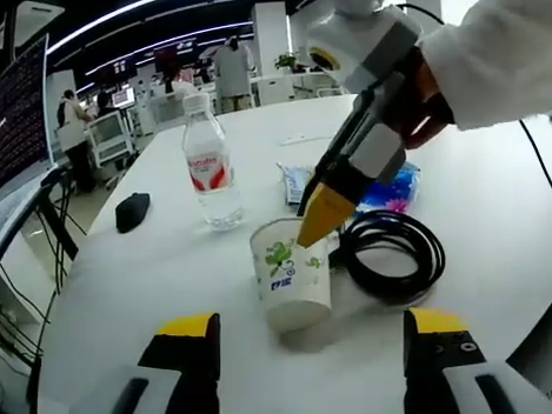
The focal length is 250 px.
- depth to pixel (x=250, y=34): 507.7cm
- viewer distance to pixel (x=274, y=99): 311.3cm
- pixel (x=152, y=245) depth estimate: 32.9cm
- dist pixel (x=511, y=292) to pixel (x=313, y=219): 22.5cm
- pixel (x=313, y=219) depth from viewpoint: 15.8cm
